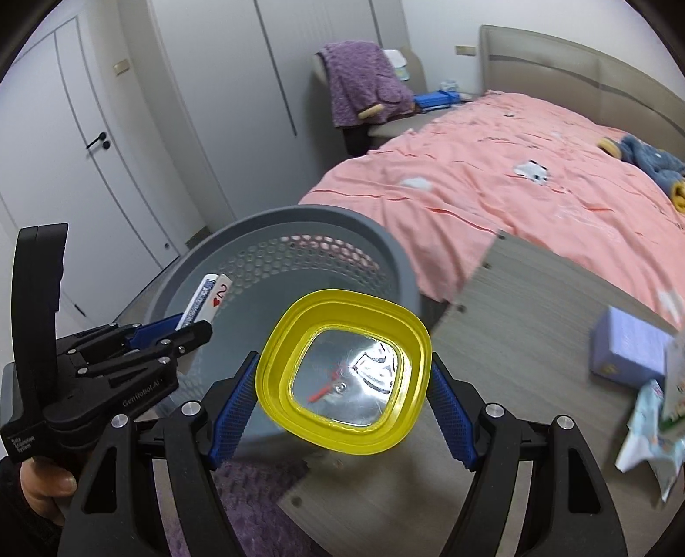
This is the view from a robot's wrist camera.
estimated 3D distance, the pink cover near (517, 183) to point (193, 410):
60 centimeters
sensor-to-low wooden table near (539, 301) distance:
18 centimeters
